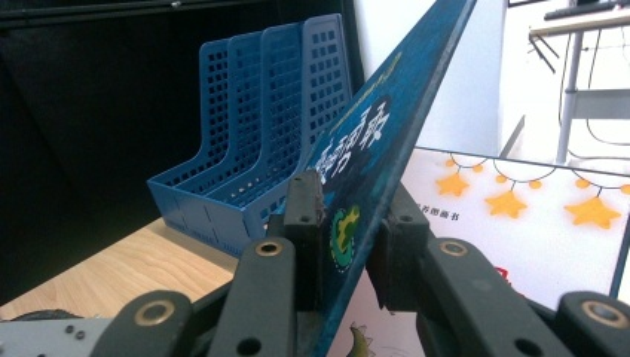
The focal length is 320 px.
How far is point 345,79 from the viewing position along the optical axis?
19.38 inches

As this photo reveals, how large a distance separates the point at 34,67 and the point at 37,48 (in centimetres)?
5.9

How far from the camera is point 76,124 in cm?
104.1

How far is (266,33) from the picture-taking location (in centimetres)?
47.3

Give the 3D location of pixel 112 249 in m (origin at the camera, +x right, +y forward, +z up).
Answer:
(-0.337, 0.535, -0.118)

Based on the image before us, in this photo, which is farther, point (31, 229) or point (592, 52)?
point (592, 52)

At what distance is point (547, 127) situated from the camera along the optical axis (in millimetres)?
2027

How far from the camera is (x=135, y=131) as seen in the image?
116.9cm

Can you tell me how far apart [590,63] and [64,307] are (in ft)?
6.62

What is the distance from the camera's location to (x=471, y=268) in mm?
65

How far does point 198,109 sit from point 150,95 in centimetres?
19.5

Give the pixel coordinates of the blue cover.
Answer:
(372, 127)

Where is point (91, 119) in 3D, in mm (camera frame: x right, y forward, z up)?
(-745, 1070, 195)

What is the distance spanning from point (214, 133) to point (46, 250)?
0.83 meters

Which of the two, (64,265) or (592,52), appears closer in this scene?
(64,265)

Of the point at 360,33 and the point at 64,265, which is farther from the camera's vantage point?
the point at 360,33

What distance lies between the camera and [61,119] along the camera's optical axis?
1.01 m

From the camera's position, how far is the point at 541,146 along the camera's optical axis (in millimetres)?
1842
